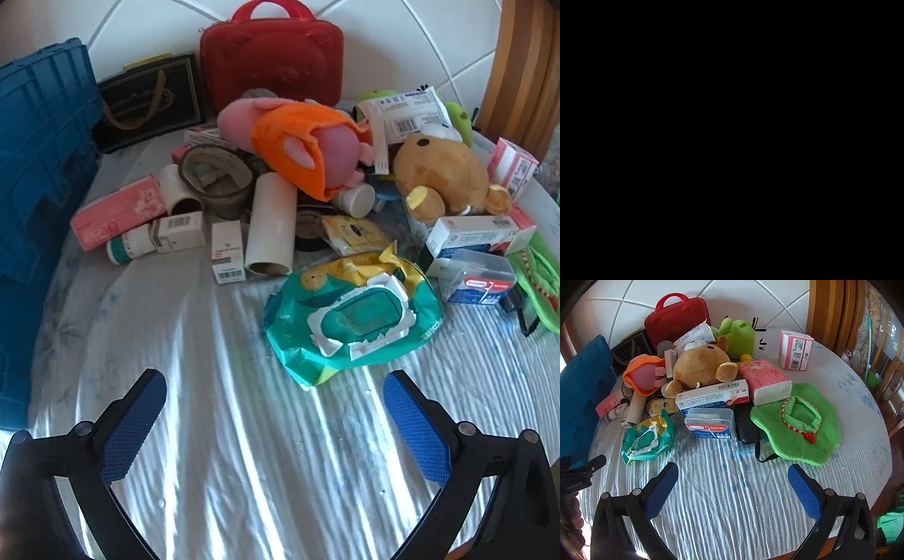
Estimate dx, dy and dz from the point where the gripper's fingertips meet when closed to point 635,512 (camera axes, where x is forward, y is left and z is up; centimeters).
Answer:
(-8.3, 5.4, -1.1)

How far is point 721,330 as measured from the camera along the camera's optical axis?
11.84 inches

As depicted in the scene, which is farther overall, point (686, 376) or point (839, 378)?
point (839, 378)

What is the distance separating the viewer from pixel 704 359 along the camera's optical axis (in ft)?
0.693

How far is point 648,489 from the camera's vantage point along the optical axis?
6.7 cm

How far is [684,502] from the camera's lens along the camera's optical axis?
0.642 ft

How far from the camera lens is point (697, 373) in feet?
0.710

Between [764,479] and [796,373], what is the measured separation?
309 millimetres

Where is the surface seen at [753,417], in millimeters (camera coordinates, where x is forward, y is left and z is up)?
(235, -38, 15)

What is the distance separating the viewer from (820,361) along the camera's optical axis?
0.380m

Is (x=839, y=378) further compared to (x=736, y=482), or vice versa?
(x=839, y=378)

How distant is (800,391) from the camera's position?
0.926 feet

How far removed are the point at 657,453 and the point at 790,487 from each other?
246mm

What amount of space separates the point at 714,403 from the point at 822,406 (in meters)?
0.245

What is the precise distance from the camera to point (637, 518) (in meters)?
0.042

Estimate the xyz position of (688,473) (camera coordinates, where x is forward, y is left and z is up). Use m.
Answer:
(0.224, 0.081, -0.088)

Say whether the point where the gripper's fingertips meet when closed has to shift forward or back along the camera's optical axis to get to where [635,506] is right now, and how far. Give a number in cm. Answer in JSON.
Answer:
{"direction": "back", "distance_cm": 7.9}

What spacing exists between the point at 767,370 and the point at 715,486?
255 millimetres

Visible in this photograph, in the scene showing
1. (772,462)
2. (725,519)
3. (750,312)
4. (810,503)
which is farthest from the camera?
(750,312)

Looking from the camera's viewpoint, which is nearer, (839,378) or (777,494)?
(777,494)

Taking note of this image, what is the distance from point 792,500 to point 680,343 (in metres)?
0.410

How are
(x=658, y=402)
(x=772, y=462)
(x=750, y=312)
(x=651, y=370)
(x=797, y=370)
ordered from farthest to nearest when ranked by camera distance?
(x=750, y=312), (x=797, y=370), (x=658, y=402), (x=651, y=370), (x=772, y=462)

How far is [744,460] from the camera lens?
22.9 centimetres

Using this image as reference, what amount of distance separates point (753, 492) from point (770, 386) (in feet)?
0.627

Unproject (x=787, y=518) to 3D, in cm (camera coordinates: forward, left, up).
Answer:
(16.4, -9.3, -15.4)

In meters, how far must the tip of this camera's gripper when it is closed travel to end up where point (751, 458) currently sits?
0.108

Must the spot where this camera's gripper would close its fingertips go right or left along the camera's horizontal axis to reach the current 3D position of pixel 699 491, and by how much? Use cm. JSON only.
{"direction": "left", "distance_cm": 5.8}
